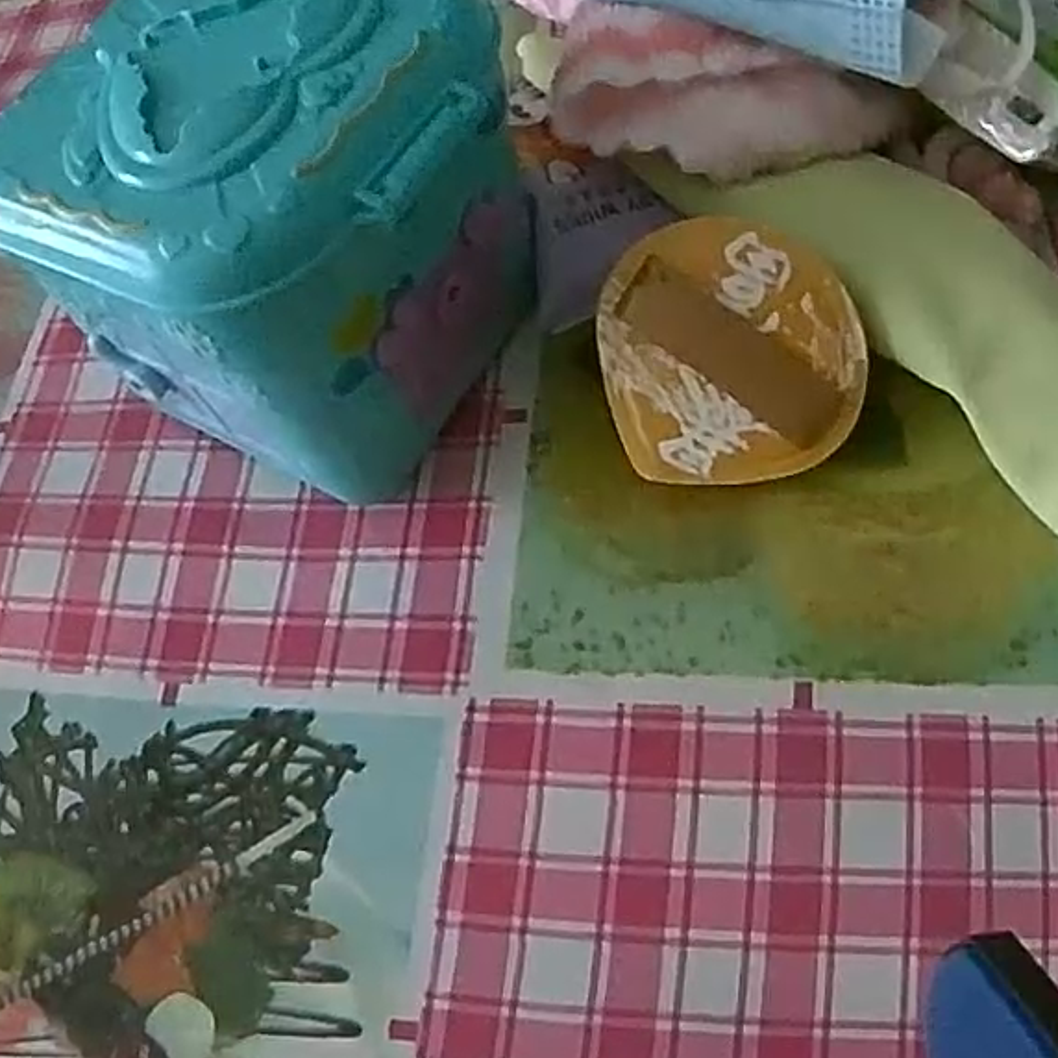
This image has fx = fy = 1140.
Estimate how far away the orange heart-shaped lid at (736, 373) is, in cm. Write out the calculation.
Physical size ≈ 5.1 cm
Edges: (705, 215), (759, 485)
Apparent size = √((759 − 705)² + (485 − 215)²) = 275 px
Distance = focal length × physical size ÷ apparent size = 1140 × 5.1 ÷ 275 = 21.1 cm
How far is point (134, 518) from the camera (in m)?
0.24
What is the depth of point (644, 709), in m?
0.20
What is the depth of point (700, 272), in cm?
19.3
